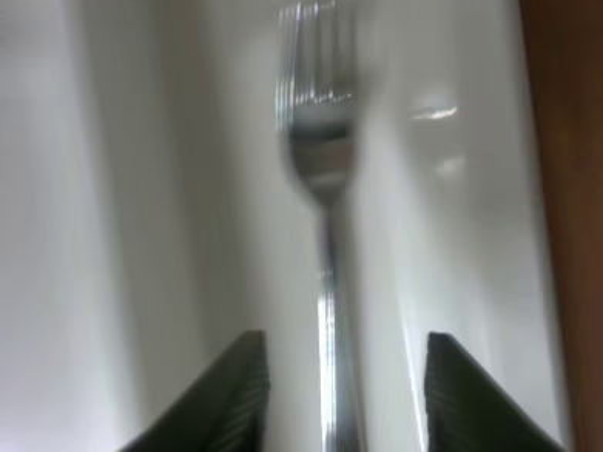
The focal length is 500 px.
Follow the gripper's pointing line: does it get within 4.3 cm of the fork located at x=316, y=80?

yes

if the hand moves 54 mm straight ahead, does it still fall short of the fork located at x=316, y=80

yes

